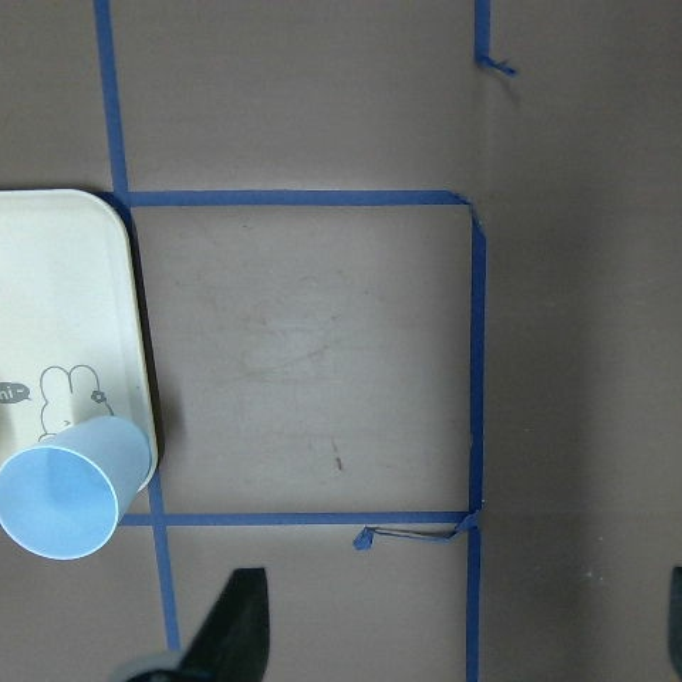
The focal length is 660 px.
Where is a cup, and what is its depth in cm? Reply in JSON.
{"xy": [61, 493], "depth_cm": 45.3}
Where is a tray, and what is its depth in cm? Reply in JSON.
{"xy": [56, 351], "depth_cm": 46.4}
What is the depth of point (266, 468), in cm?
48.9
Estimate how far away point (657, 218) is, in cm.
44.7
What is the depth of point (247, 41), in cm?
41.7
